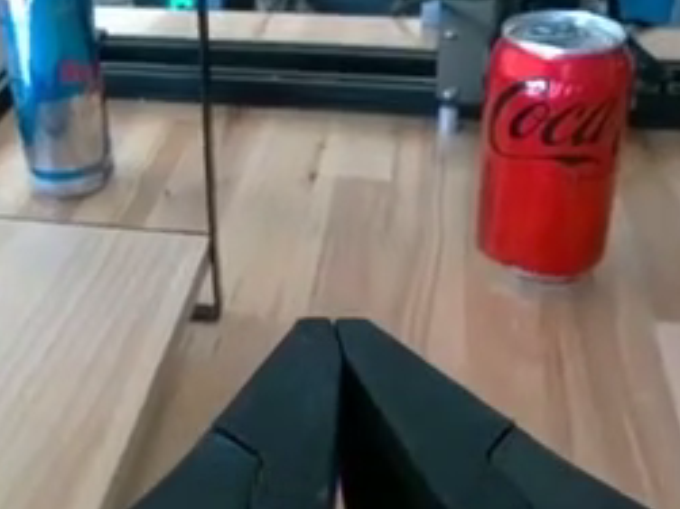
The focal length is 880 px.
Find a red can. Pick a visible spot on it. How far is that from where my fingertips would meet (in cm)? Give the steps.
Where the fingertips would meet: at (338, 362), depth ≈ 11.0 cm
Red can: at (556, 106), depth ≈ 38.7 cm
Ahead = object depth − fingertip depth = 38.7 − 11.0 = 27.7 cm
Right of the fingertips ≈ 12.2 cm
Down from the fingertips ≈ -6.4 cm
Straight-line distance = √(ahead² + right² + down²) = √(27.7² + 12.2² + (-6.4)²) = 30.9 cm
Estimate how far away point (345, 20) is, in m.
0.750
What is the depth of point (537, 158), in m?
0.404
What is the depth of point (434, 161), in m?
0.554
